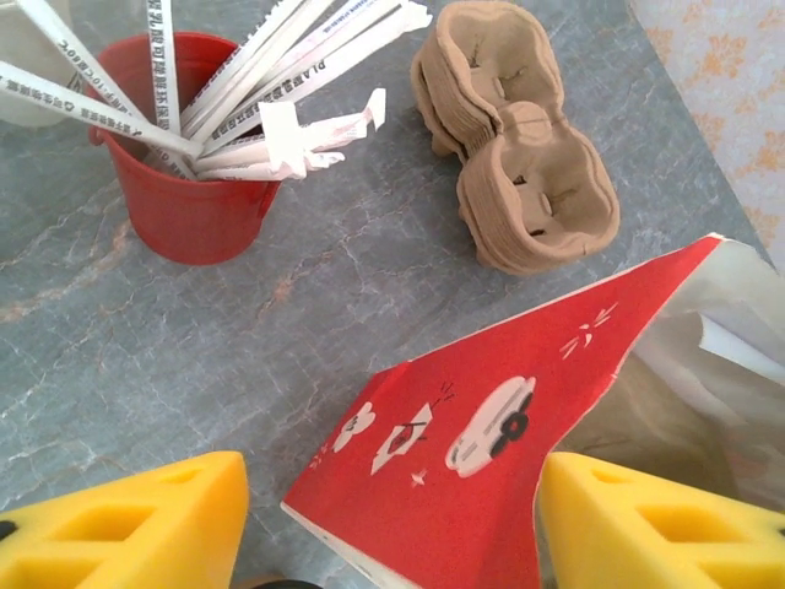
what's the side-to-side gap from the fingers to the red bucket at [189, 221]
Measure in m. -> It's 0.117 meters left.
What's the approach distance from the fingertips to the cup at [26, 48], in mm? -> Roughly 226 millimeters.
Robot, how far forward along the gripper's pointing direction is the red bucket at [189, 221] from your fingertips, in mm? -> Approx. 195 millimeters.
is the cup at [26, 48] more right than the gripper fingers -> no
